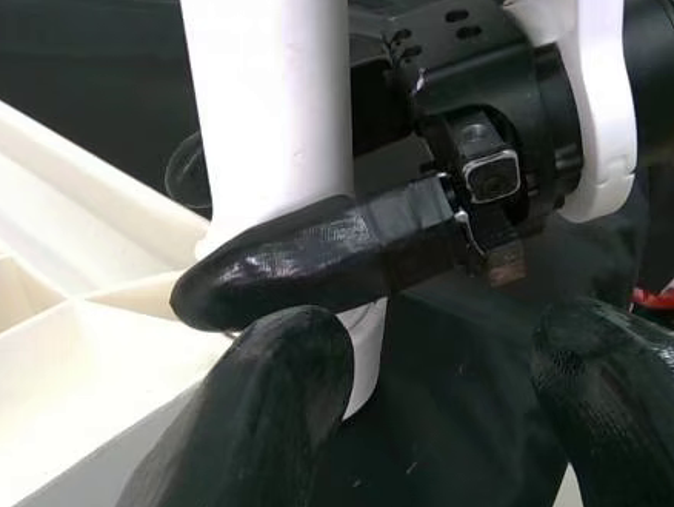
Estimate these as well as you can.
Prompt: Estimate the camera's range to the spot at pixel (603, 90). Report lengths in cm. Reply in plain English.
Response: Along the camera's viewing axis, the spot at pixel (603, 90) is 13.0 centimeters out.

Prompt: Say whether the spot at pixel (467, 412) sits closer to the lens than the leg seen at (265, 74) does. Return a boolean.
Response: False

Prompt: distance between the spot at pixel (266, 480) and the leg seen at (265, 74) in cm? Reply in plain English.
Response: As the crow flies, the spot at pixel (266, 480) to the leg seen at (265, 74) is 9.8 centimeters.

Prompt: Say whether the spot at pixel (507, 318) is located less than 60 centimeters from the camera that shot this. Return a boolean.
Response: True

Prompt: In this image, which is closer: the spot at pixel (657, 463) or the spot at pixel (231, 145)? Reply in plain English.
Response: Of the spot at pixel (657, 463) and the spot at pixel (231, 145), the shallower in depth is the spot at pixel (657, 463).

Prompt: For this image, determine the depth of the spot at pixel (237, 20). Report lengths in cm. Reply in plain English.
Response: The depth at the spot at pixel (237, 20) is 13.5 centimeters.

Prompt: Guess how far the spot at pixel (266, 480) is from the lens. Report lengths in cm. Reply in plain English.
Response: The estimated depth of the spot at pixel (266, 480) from the camera is 6.2 centimeters.

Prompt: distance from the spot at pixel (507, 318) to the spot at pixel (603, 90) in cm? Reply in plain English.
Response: The estimated distance from the spot at pixel (603, 90) to the spot at pixel (507, 318) is 12.2 centimeters.

